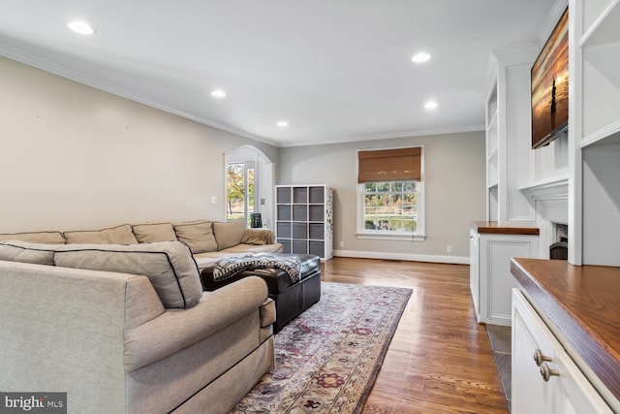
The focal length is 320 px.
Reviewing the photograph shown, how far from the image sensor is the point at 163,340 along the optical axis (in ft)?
4.21

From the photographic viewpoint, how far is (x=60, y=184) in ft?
10.5

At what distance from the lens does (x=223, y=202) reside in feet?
17.9

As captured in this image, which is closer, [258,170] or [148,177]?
[148,177]

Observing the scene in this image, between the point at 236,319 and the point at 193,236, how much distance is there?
2.84 metres

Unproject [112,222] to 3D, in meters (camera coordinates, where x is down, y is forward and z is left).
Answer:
(0.18, 3.66, 2.24)

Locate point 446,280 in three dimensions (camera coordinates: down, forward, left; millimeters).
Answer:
(1051, 4605, -1943)

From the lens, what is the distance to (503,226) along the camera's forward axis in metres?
2.84

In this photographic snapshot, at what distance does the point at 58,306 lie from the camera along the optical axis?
1.39m

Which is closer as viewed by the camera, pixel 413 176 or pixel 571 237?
pixel 571 237

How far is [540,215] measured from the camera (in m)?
2.81

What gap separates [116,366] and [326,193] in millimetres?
5285

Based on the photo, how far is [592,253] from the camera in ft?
3.67

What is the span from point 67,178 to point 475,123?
18.9 feet

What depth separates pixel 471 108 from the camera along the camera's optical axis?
4.53 m

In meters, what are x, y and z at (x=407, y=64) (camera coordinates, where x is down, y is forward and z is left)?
(-1.36, 3.08, -0.93)

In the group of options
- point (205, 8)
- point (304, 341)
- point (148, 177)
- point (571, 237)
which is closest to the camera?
point (571, 237)

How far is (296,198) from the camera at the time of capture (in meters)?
6.59

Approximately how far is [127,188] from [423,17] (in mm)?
3548

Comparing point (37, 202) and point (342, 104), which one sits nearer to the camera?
point (37, 202)

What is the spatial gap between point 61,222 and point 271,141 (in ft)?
14.0

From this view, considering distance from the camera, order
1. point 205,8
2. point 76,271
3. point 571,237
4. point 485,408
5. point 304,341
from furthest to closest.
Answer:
point 304,341 > point 205,8 > point 485,408 > point 76,271 > point 571,237

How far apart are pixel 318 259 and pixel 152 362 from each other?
2499mm
